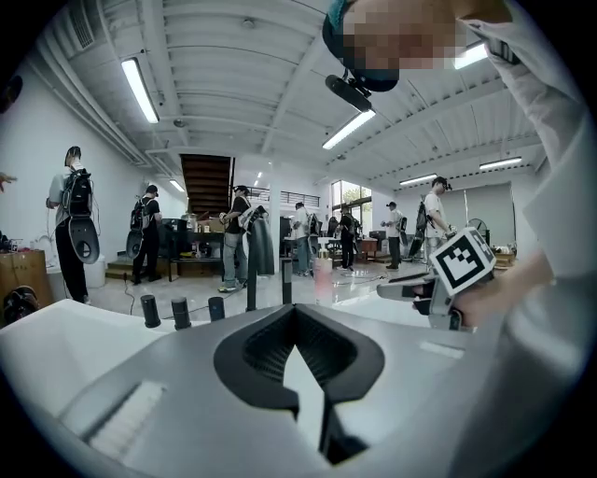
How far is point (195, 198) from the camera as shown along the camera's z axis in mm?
3607

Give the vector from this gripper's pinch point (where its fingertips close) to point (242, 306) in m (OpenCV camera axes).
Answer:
(-0.669, 0.786, 1.424)

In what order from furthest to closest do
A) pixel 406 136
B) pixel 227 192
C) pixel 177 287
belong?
pixel 227 192
pixel 406 136
pixel 177 287

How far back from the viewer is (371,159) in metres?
3.253

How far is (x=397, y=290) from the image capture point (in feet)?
0.668

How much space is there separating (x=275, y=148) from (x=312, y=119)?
1.268 meters

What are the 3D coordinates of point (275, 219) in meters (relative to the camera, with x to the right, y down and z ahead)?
(-0.489, -0.396, 3.181)

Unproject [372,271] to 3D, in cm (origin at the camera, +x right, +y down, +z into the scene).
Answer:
(188.9, 85.4, 322.3)

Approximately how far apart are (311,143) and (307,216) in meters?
1.647

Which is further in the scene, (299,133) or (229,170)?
(229,170)

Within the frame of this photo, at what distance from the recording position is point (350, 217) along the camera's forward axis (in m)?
3.398

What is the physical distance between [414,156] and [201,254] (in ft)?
18.407

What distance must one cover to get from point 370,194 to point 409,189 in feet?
5.639

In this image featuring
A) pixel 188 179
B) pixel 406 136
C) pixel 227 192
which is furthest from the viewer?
pixel 227 192

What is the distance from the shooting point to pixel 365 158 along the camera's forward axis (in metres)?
3.253

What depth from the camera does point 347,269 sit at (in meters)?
3.463

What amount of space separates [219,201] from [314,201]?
3.562 metres

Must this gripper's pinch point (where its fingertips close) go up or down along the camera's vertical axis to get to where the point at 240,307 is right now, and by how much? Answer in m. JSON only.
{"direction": "down", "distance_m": 0.789}

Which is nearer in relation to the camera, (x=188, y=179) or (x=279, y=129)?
(x=279, y=129)

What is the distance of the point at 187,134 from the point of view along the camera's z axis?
1997 millimetres

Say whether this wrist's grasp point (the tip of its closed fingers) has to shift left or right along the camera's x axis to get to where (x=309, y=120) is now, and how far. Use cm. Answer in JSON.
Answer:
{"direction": "right", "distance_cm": 21.5}

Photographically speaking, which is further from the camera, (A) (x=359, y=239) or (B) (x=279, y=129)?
(A) (x=359, y=239)

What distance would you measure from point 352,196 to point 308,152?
265.7cm

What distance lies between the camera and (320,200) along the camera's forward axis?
565.5cm

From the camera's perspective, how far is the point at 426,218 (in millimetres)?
1552

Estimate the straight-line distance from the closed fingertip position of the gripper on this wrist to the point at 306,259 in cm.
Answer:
287.3

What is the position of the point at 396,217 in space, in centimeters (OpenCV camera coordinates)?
(250.6, -50.4, 308.9)
